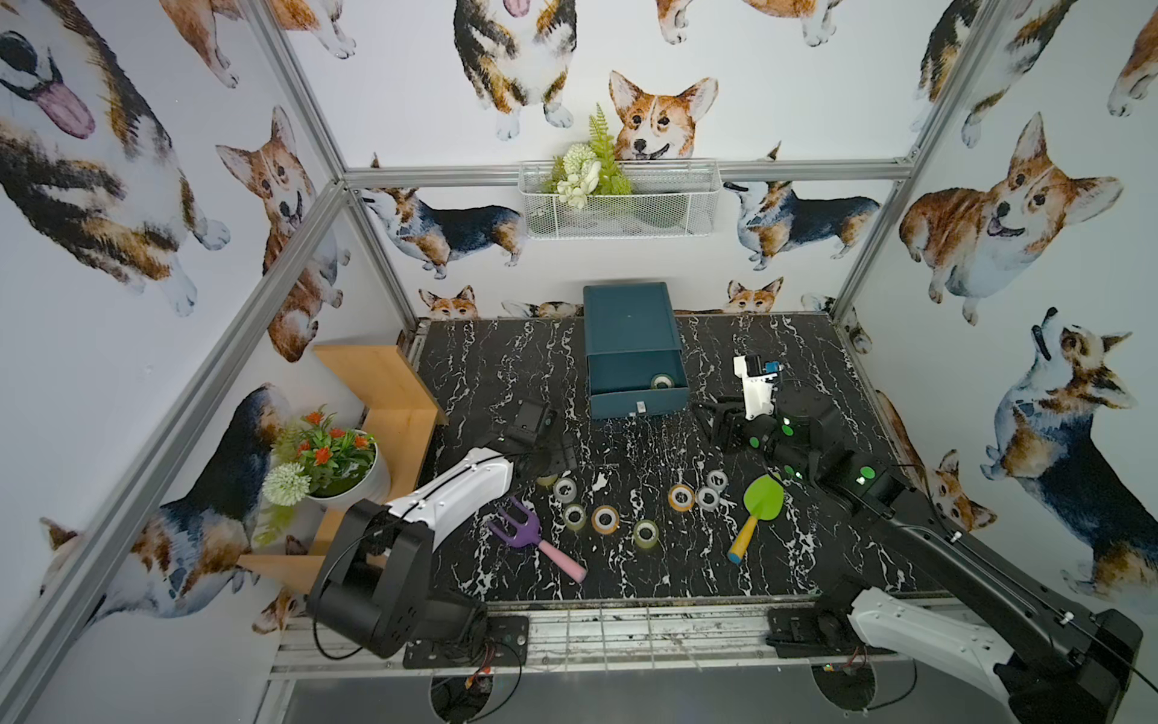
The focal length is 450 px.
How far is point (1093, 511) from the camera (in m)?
0.635
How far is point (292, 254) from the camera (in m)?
0.766
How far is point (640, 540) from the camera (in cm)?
85.1
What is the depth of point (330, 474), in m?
0.764
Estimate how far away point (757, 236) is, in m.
1.097
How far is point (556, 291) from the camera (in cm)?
121.5
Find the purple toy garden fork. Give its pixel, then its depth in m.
(528, 530), 0.874 m
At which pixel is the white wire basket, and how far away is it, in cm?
(667, 199), 86.3 cm
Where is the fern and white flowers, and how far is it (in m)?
(592, 169), 0.791 m
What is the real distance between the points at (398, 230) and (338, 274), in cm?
19.2
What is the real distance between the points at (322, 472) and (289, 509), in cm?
7.0
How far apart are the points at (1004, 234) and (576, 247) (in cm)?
83.4
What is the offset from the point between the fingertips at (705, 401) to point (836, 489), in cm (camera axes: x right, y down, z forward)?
10.5, 8.0, -21.2
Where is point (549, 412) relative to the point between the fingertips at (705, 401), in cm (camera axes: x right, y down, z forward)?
-25.5, 1.9, 0.1
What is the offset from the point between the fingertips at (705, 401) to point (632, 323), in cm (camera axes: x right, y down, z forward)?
-11.0, -14.2, 19.1
